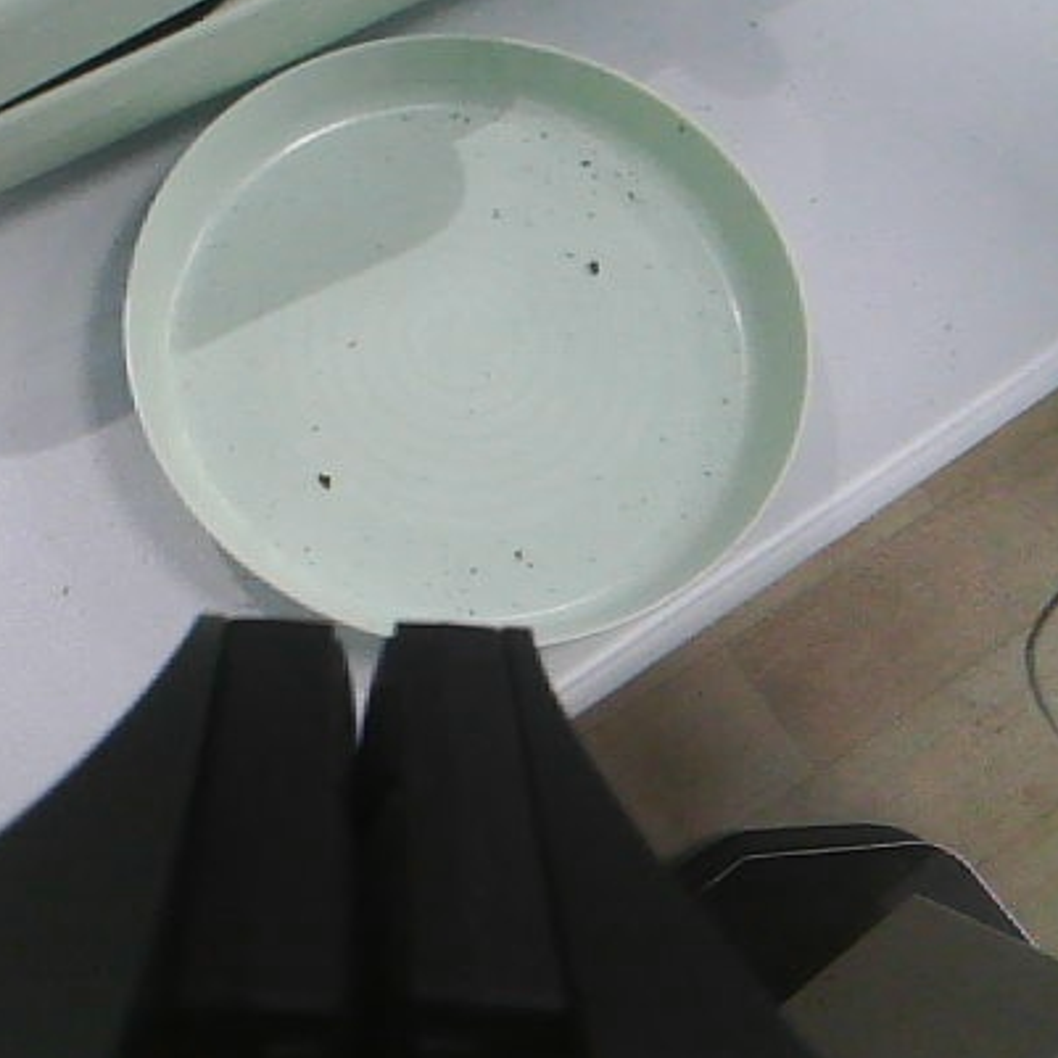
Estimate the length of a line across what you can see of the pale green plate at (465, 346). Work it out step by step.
Real size ≈ 18.7 cm
Edge pixels: (126, 320), (806, 353)
Size in the image = √((806 − 126)² + (353 − 320)²) = 681 px
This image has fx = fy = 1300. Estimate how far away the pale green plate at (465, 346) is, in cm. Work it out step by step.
Distance = focal length × real size ÷ size in the image = 1300 × 18.7 ÷ 681 = 35.7 cm
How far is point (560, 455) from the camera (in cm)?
35.9
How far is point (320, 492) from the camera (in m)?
0.351
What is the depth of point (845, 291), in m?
0.387
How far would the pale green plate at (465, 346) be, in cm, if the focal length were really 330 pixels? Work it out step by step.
Distance = focal length × real size ÷ size in the image = 330 × 18.7 ÷ 681 = 9.1 cm
